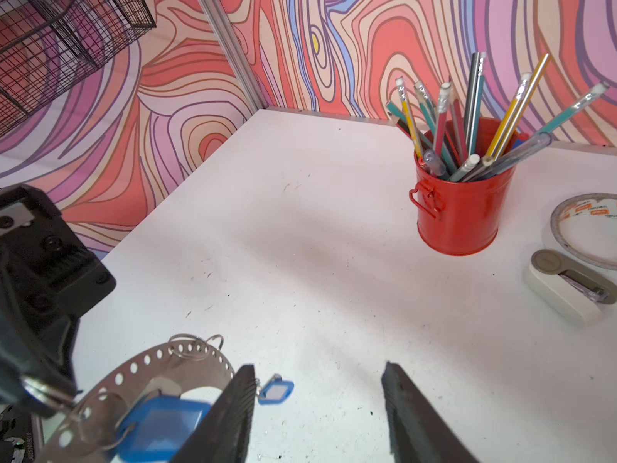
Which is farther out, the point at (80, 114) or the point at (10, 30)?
The point at (80, 114).

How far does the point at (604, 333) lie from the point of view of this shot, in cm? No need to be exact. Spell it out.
Twenty-two centimetres.

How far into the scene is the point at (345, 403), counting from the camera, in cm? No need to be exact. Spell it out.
Twenty-seven centimetres.

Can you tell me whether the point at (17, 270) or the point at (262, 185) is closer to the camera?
The point at (17, 270).

